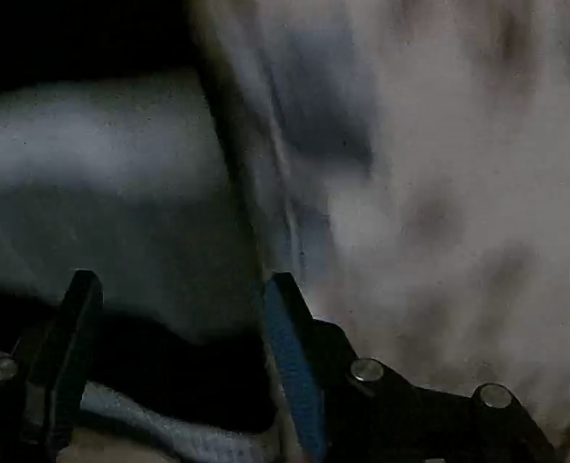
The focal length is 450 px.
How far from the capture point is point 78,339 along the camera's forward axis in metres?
0.095

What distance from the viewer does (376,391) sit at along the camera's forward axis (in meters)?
0.085

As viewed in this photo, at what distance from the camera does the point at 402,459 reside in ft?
0.224

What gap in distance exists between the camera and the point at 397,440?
0.241ft

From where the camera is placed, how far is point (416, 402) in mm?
83

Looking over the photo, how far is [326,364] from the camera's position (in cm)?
9.4

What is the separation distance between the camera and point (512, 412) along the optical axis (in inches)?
3.16

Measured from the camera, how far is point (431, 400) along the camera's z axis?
8.6cm

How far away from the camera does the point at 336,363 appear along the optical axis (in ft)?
0.310
